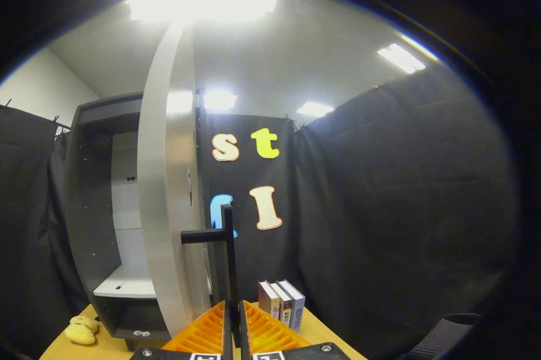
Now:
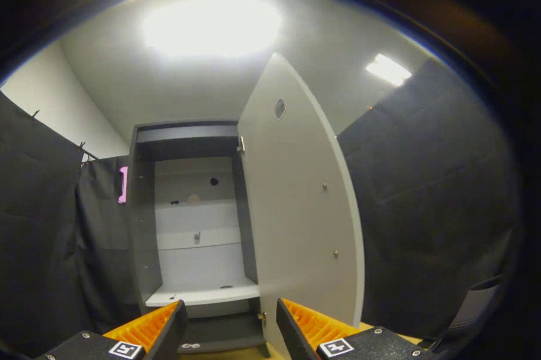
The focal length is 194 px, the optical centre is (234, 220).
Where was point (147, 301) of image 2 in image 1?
[94, 290]
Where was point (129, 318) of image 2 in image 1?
hidden
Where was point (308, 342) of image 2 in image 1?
on the gripper
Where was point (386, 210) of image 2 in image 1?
[374, 202]
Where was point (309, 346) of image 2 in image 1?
on the gripper
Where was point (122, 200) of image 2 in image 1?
hidden
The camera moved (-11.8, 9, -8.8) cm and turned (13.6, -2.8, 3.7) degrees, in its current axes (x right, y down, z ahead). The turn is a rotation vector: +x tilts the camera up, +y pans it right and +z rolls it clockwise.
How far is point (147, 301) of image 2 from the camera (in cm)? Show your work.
Same point in image 1: (94, 290)
Lens distortion: too large to triangulate
Estimated depth ≈ 44.8 cm
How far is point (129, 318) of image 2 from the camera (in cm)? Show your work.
Same point in image 1: hidden, so can't triangulate
Estimated depth ≈ 80.9 cm
